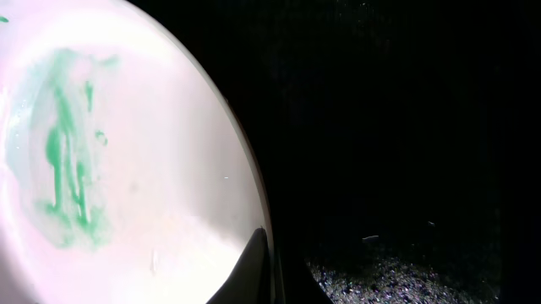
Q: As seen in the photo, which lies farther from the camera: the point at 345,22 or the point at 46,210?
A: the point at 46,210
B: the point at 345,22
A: A
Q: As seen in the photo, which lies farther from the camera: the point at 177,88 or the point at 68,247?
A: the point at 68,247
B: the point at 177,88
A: A
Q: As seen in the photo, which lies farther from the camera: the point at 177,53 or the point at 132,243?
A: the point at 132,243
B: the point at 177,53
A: A
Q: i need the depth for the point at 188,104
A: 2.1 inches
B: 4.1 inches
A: B
